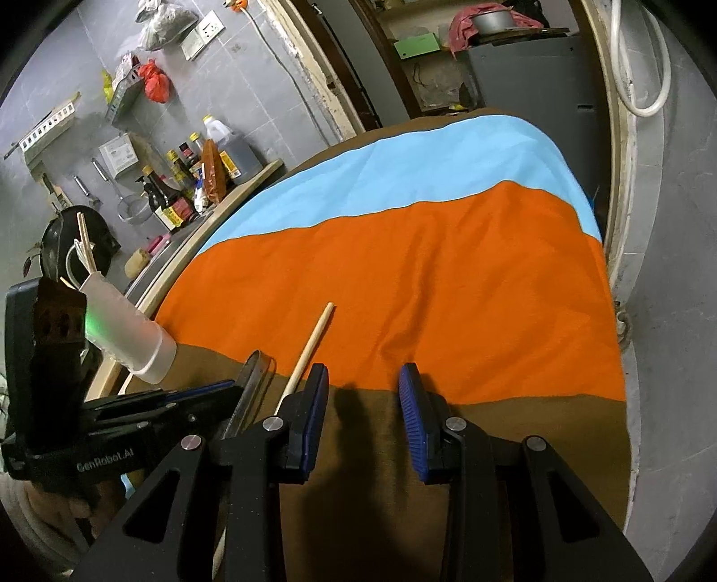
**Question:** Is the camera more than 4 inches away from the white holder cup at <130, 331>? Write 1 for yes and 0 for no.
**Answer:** 1

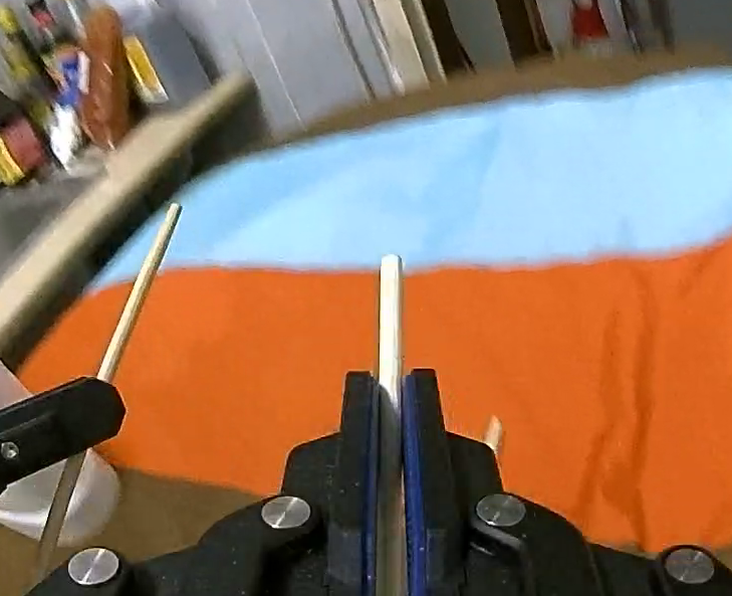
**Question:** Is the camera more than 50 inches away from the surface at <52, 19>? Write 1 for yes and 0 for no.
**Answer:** 0

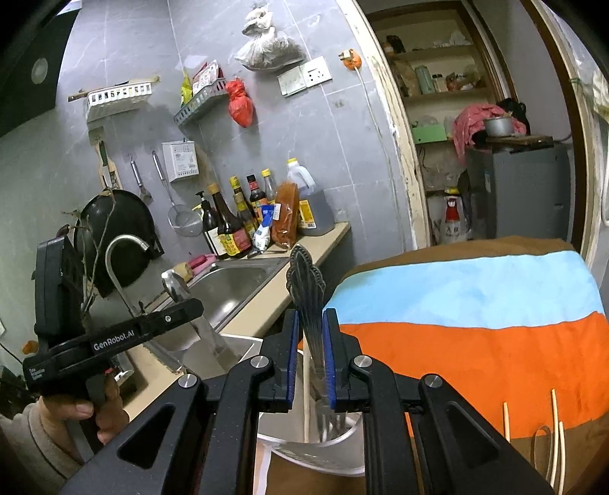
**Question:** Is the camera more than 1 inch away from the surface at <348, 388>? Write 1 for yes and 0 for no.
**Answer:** 1

